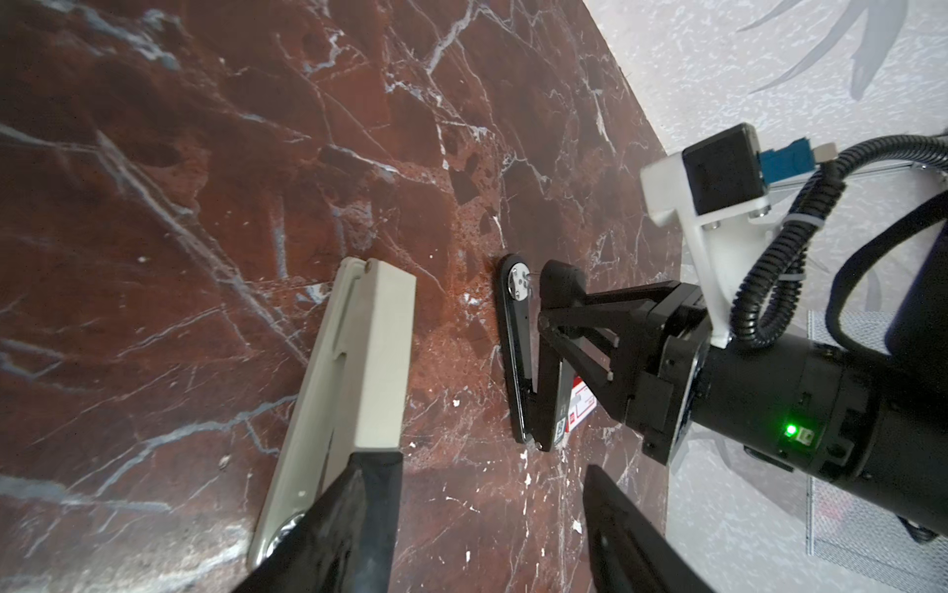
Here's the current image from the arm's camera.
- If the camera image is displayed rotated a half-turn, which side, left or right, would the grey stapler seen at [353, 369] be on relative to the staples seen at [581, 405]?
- right
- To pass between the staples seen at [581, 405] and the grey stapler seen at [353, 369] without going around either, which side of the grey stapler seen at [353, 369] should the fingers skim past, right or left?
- right
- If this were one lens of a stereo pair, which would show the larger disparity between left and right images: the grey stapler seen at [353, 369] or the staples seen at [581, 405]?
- the grey stapler
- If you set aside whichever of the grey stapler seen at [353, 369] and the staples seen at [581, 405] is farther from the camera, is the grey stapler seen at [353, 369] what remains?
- yes
